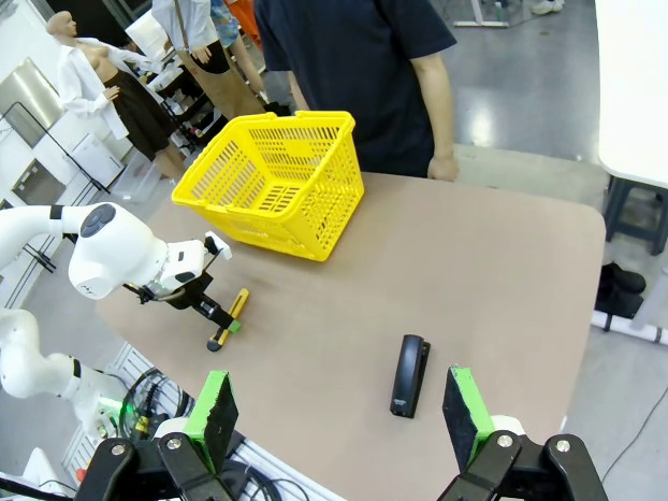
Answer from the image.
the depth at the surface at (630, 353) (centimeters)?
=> Depth: 110.3 centimeters.
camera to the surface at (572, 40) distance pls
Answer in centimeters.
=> About 230.2 centimeters.
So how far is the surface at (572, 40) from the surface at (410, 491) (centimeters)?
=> Roughly 320.4 centimeters in a straight line.
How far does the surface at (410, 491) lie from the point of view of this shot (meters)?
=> The surface at (410, 491) sits about 0.461 meters away.
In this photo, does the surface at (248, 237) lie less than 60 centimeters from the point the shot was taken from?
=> No
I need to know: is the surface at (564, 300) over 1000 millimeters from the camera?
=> No
